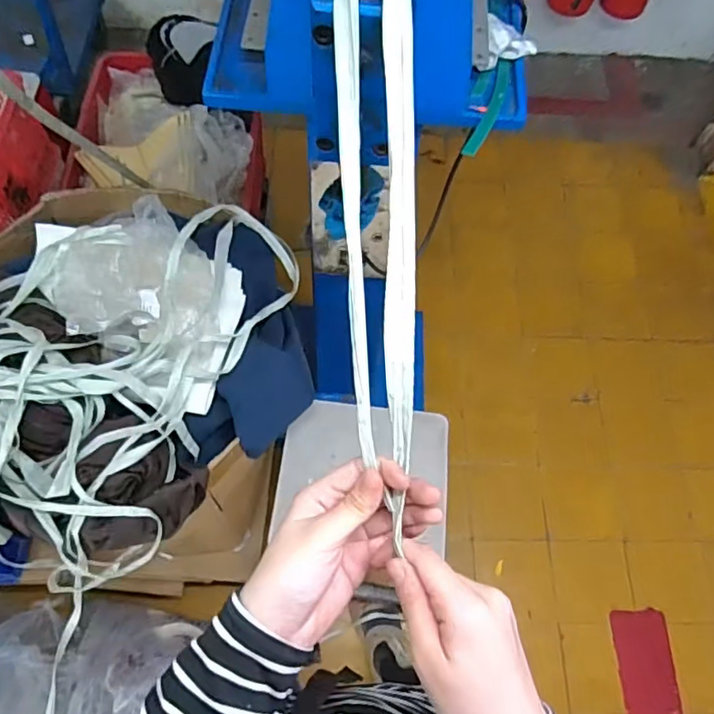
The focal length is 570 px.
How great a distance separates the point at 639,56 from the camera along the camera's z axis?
205.5cm

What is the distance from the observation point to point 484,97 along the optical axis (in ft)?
2.35

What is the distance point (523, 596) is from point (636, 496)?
1.400 ft

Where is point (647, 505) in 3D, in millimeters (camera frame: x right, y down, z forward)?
(763, 393, 1483)

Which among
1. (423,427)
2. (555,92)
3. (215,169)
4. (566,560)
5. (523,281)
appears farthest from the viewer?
(555,92)

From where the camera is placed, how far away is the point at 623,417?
62.76 inches

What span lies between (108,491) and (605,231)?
5.385ft

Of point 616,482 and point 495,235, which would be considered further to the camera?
point 495,235

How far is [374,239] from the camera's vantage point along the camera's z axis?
0.92 metres

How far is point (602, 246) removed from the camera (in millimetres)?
1775

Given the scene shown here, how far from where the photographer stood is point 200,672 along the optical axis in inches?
12.21

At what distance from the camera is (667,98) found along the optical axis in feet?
6.77

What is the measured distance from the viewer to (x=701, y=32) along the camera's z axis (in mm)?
1956

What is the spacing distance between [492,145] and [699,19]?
82.0 cm

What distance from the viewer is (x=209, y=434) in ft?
2.81

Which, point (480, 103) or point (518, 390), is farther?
point (518, 390)

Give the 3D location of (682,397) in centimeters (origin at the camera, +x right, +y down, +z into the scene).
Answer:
(91.7, 11.6, 160.5)

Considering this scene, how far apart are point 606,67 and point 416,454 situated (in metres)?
1.80

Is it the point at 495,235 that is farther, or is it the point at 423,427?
the point at 495,235

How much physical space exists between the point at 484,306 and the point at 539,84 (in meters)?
1.03

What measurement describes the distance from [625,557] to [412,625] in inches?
50.75

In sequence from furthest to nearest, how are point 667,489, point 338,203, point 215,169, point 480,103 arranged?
point 667,489
point 215,169
point 480,103
point 338,203

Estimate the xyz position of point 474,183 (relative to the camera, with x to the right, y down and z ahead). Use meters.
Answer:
(0.371, -0.546, 1.836)
